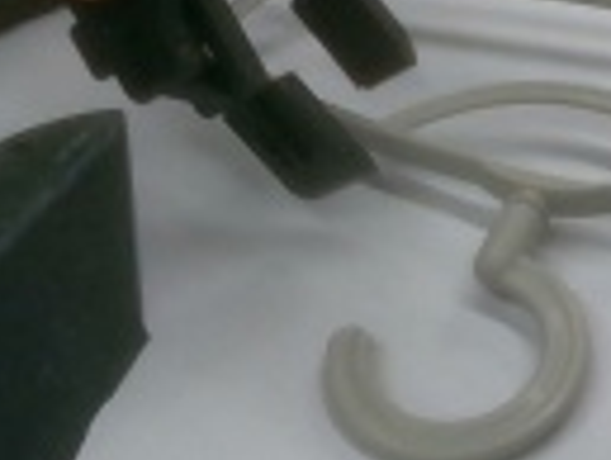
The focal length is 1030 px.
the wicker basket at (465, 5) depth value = Not in frame
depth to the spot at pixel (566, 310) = 263 millimeters
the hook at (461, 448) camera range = 241 millimeters
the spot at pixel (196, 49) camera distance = 267 millimeters
